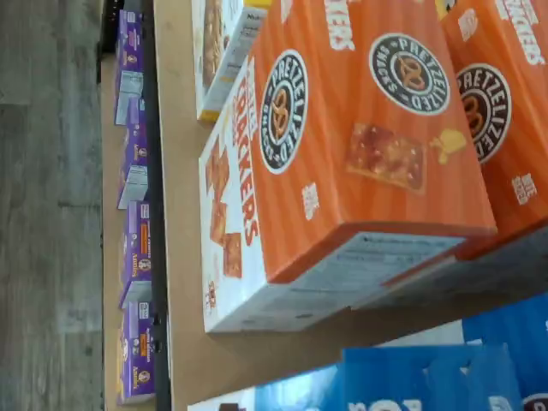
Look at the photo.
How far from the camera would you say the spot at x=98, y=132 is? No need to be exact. 118 cm, roughly.
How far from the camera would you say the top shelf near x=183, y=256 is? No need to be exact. 38 cm, roughly.
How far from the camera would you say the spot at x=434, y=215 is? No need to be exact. 19 cm, roughly.
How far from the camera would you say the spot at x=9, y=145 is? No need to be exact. 110 cm, roughly.
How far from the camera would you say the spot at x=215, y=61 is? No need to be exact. 37 cm, roughly.
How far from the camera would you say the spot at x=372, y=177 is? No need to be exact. 19 cm, roughly.
